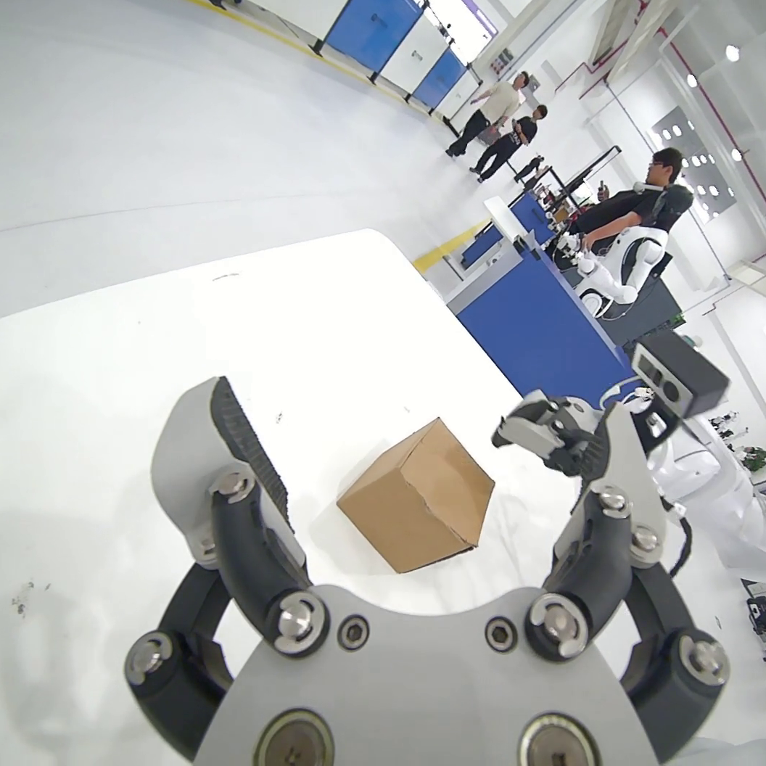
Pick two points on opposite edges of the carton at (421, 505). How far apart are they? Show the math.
Actual size ≈ 11.0 cm
Opposite edges: (373, 547), (474, 461)
Size in pixels = √((474 − 373)² + (547 − 461)²) = 133 px
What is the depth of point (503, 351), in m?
1.194
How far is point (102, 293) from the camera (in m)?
0.230
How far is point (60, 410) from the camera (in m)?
0.183
